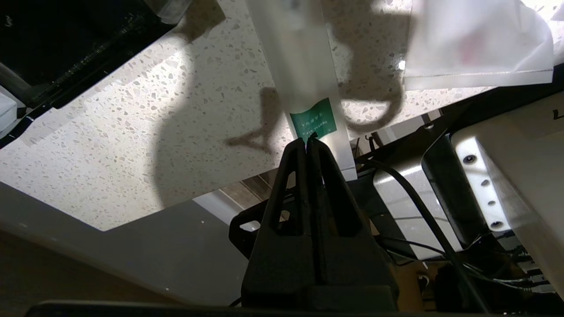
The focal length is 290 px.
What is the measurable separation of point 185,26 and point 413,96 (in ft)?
0.469

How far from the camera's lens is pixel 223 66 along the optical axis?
0.175m

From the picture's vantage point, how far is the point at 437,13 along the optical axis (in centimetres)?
13.7

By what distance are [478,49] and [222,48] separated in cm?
13.5

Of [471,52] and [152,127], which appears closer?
[471,52]

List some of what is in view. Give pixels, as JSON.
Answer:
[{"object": "long slim clear-wrapped packet", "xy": [303, 79]}]

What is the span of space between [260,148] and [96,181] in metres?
0.184

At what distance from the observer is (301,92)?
0.168m

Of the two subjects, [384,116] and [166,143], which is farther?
[166,143]

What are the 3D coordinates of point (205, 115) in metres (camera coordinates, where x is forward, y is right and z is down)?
(0.206, -0.055, -0.035)

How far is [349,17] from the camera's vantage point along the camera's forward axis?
14.8cm

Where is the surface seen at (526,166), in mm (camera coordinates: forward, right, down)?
(203, 175, 2)

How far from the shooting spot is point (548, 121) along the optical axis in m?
0.221

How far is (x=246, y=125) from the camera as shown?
210 millimetres

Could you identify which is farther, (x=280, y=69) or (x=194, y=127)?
(x=194, y=127)

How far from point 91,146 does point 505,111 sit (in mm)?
364

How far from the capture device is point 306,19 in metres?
0.141

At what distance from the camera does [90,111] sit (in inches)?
8.45
